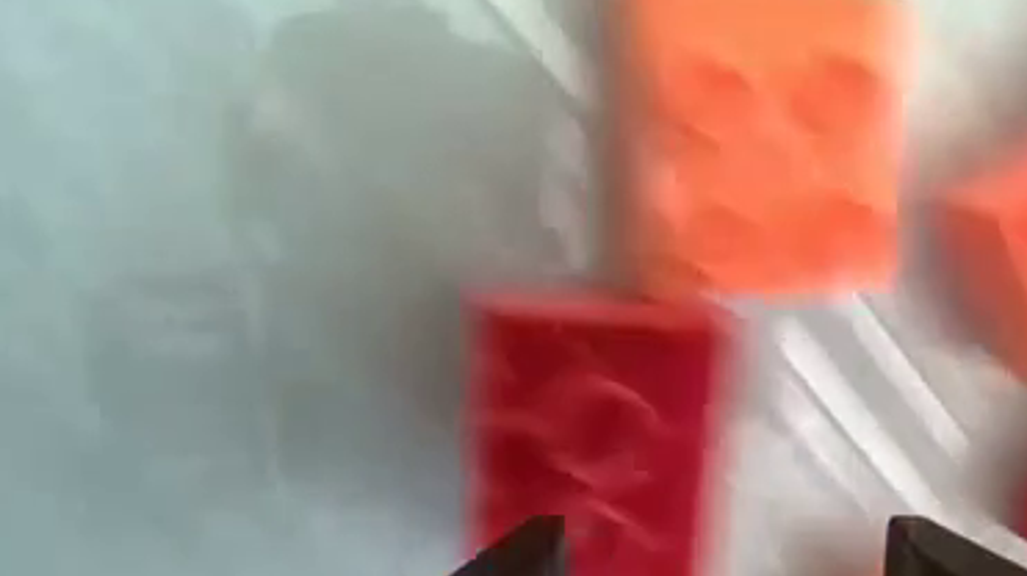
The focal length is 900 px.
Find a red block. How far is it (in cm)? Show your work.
Position in the image: (593, 472)
Edge pixels: (472, 475), (707, 488)
Size in the image = sqrt((707 - 472)**2 + (488 - 475)**2) = 235 px
Real size ~ 3.0 cm
Distance from the camera = focal length * real size / size in the image = 900 * 3.0 / 235 = 11.5 cm
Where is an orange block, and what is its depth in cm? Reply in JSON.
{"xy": [754, 109], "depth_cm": 10.9}
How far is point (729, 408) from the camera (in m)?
0.14
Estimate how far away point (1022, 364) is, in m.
0.13
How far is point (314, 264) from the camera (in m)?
0.12
